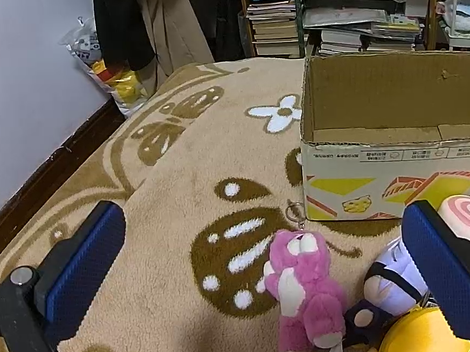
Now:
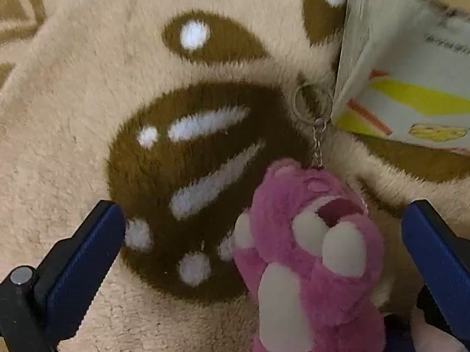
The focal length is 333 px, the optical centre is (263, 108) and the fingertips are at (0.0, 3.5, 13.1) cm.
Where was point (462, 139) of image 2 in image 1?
[372, 205]
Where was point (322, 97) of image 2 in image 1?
[300, 209]
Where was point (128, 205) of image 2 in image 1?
[204, 270]
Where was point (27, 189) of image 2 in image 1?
[136, 272]
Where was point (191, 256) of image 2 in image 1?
[241, 292]
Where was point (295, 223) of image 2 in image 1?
[288, 245]
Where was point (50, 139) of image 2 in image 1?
[151, 246]
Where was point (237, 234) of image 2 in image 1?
[264, 274]
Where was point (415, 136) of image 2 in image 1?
[349, 212]
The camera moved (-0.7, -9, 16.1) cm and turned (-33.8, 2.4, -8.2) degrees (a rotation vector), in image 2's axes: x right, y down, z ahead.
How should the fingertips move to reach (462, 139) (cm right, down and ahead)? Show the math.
In image 1: (372, 205)
Lens distortion: too large to triangulate
Depth ≈ 14.0 cm
Right of the camera ≈ 9.6 cm
Down from the camera ≈ 1.5 cm
Offset = (right, down, depth) − fingertips = (9.6, 1.5, 14.0) − (0.0, 3.5, 13.1) = (9.6, -2.0, 0.9) cm
Between the fingers? no
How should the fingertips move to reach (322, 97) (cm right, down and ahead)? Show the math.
In image 1: (300, 209)
Lens distortion: too large to triangulate
Depth ≈ 18.0 cm
Right of the camera = (x − centre x) × depth ÷ focal length = (322 − 263) × 18.0 ÷ 333 = 3.2 cm
Down from the camera = (y − centre y) × depth ÷ focal length = (97 − 108) × 18.0 ÷ 333 = -0.6 cm
Offset = (right, down, depth) − fingertips = (3.2, -0.6, 18.0) − (0.0, 3.5, 13.1) = (3.2, -4.1, 4.9) cm
Between the fingers? no
